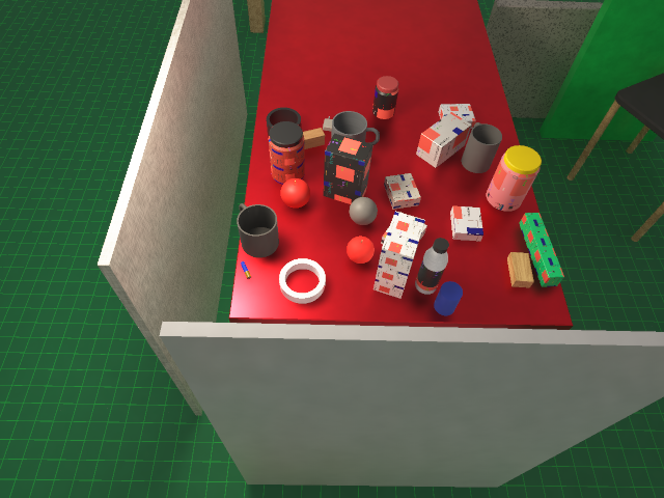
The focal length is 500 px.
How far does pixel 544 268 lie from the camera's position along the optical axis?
3.621 feet

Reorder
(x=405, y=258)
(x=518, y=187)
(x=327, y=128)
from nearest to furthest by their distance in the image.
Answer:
(x=405, y=258)
(x=518, y=187)
(x=327, y=128)

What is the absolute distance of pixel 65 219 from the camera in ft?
6.62

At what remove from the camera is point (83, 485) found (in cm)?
147.4

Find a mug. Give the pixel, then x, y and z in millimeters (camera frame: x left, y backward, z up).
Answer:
(257,224), at (174, -1170, 57)

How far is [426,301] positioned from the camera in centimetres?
108.8

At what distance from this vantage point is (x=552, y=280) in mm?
1097

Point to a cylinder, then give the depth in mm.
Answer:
(447, 298), 1017 mm

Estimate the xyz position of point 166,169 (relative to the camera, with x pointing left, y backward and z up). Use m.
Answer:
(0.388, -1.168, 0.186)

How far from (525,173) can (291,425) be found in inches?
29.37

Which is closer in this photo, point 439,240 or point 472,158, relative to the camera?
point 439,240

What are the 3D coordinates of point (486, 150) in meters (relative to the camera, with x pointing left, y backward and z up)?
(-0.385, -1.243, 0.245)

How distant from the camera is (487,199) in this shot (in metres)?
1.26

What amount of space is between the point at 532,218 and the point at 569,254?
3.190ft

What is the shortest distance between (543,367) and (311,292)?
50.3 centimetres

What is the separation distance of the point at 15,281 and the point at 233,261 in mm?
805

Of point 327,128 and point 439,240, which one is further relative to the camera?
point 327,128

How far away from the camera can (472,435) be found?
1.01 m

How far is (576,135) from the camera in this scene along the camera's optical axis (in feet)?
7.80

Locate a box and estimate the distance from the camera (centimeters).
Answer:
(397, 253), 96.1 centimeters
